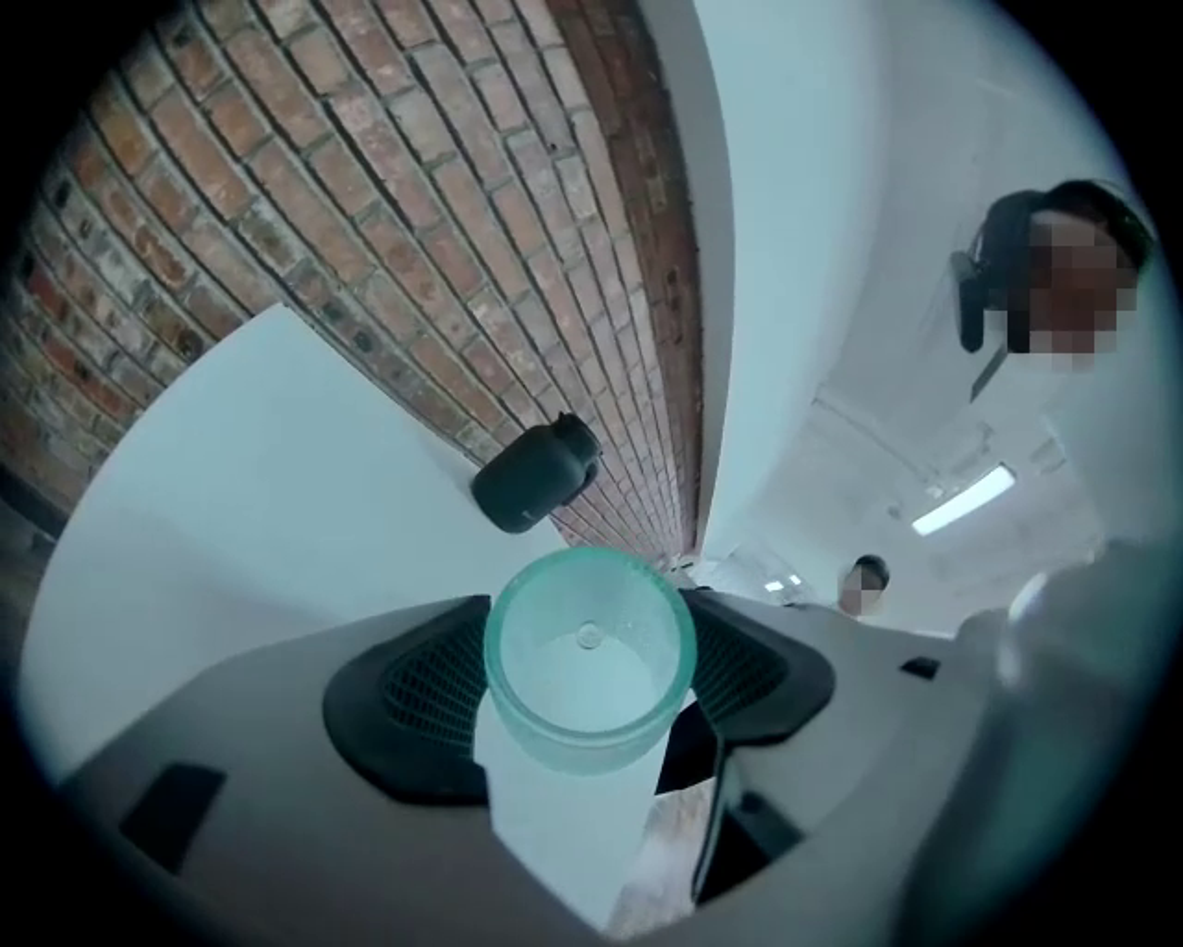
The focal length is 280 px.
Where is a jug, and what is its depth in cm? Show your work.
Pixel: (531, 470)
Edges: (513, 443), (564, 504)
Apparent span = sqrt((564 - 513)^2 + (504 - 443)^2) = 80 px
Actual span ≈ 13.1 cm
Depth = focal length * actual span / apparent span = 280 * 13.1 / 80 = 45.9 cm
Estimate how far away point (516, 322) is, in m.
0.448
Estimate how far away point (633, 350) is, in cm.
65.3
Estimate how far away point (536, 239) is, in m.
0.372
